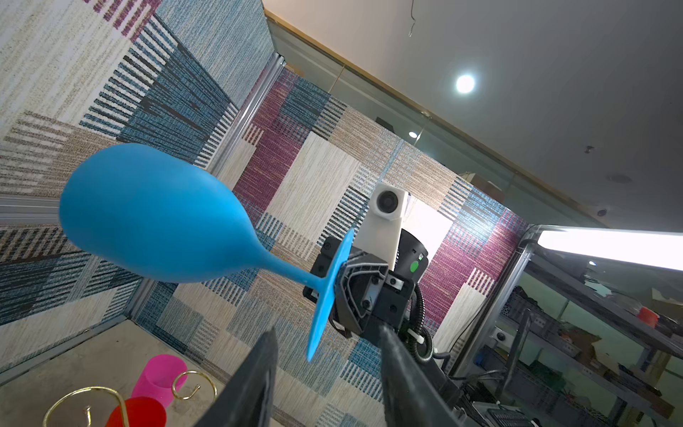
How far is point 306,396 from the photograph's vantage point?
2.669 feet

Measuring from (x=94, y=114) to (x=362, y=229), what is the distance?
0.48 meters

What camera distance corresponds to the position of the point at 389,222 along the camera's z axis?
253mm

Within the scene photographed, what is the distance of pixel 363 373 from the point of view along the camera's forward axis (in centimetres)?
81.2

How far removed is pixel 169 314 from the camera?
2.711 feet

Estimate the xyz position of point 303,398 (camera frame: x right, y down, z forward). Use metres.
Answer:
(-0.090, 0.609, 0.814)

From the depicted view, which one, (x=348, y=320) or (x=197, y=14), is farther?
(x=197, y=14)

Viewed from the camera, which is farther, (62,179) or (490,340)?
(490,340)

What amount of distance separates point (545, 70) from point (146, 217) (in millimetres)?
2248

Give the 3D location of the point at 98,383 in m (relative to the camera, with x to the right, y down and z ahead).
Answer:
(-0.546, 0.389, 0.561)

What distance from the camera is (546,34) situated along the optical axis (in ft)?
4.58

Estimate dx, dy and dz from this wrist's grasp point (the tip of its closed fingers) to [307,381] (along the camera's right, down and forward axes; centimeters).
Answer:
(-7.7, 50.5, 71.8)

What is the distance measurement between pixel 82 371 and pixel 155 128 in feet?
1.86

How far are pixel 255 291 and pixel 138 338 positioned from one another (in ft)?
1.15

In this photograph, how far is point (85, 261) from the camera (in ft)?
1.82

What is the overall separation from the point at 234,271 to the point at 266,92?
799mm

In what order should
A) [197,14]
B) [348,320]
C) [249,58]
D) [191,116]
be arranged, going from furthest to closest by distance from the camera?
[249,58] > [191,116] > [197,14] > [348,320]

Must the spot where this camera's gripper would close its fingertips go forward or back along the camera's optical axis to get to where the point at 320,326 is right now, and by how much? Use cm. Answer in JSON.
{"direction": "forward", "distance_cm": 4.9}

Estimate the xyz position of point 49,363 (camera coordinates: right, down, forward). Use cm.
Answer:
(-63.5, 33.2, 54.0)

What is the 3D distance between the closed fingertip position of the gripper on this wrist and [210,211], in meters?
0.10

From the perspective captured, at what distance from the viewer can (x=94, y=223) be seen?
0.447 feet

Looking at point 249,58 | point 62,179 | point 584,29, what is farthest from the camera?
point 584,29

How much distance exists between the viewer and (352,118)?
0.81 meters

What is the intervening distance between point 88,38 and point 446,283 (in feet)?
3.25

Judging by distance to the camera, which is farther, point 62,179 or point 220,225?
point 62,179

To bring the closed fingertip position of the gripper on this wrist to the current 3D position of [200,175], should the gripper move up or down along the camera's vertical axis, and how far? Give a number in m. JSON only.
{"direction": "up", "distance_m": 0.071}

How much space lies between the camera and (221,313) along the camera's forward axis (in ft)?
2.71
